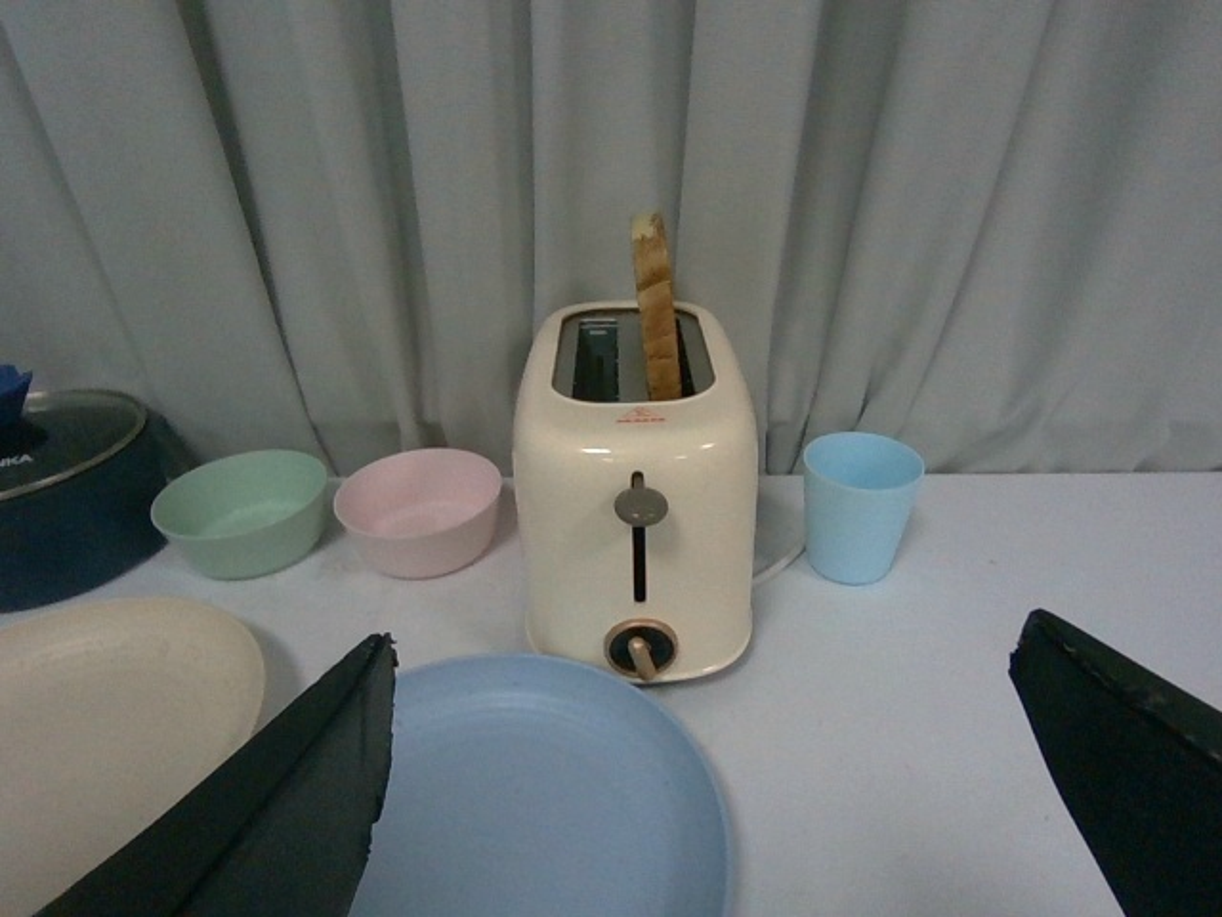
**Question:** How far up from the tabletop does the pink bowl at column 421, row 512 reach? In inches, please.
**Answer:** 1.8 inches

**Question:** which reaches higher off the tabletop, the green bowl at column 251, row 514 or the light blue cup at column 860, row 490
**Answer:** the light blue cup

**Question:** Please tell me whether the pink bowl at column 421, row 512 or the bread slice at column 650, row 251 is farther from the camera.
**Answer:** the pink bowl

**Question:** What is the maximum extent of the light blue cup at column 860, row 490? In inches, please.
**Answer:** 3.9 inches

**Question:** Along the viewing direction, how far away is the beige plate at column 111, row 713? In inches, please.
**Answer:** 16.8 inches

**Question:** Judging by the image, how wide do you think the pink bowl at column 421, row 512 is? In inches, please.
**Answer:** 4.5 inches

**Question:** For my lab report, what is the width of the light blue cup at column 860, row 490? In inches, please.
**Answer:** 2.5 inches

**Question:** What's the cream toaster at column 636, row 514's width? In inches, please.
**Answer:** 4.8 inches

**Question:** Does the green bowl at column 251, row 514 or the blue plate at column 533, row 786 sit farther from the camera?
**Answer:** the green bowl

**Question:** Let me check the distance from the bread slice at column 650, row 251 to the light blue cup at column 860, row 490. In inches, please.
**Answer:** 7.7 inches

